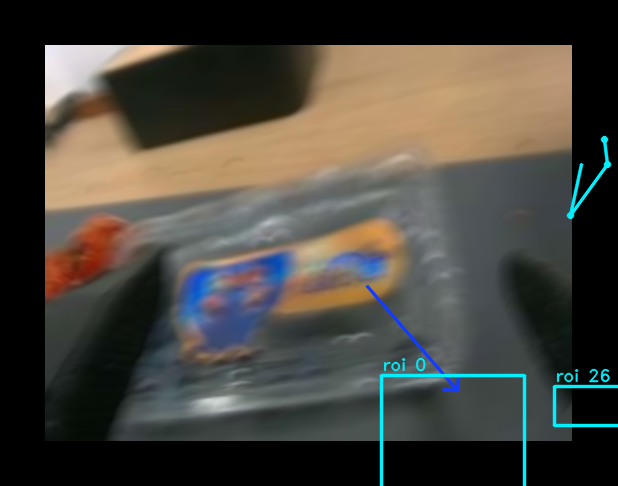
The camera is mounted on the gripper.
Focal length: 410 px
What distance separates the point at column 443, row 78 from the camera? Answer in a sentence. The camera sees the point at column 443, row 78 at a depth of 371 millimeters.
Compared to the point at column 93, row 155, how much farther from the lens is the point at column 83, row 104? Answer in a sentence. Compared with the point at column 93, row 155, the point at column 83, row 104 is farther from the lens by 90 millimeters.
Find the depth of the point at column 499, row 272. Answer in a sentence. The range from the camera to the point at column 499, row 272 is 228 millimeters.
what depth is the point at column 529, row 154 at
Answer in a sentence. The range from the camera to the point at column 529, row 154 is 278 millimeters.
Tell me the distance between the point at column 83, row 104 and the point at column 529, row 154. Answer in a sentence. The straight-line distance between the point at column 83, row 104 and the point at column 529, row 154 is 606 millimeters.
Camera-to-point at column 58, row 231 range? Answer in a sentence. From the lens, the point at column 58, row 231 is about 425 millimeters away.
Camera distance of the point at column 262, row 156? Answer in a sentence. From the lens, the point at column 262, row 156 is about 387 millimeters away.
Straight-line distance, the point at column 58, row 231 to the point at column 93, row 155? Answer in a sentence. Measured point to point, the point at column 58, row 231 and the point at column 93, row 155 are 123 millimeters apart.
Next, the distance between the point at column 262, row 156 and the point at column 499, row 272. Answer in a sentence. From the point at column 262, row 156 to the point at column 499, row 272 it is 231 millimeters.
